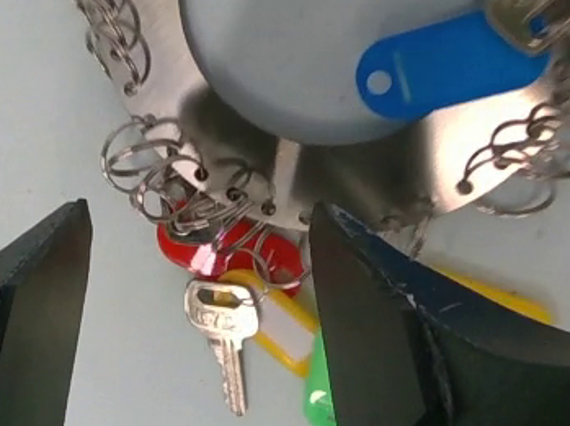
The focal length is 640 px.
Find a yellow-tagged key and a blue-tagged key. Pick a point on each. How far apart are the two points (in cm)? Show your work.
Yellow-tagged key: pixel (286, 333), depth: about 21.0 cm
Blue-tagged key: pixel (417, 72), depth: about 17.6 cm
Gap across the image: about 8.8 cm
Depth gap = 21.0 - 17.6 = 3.4 cm
Distance = sqrt(gap across the image^2 + depth gap^2) = sqrt(8.8^2 + 3.4^2) = 9.4 cm
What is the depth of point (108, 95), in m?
0.21
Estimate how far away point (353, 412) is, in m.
0.11
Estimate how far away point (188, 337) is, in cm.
22.2
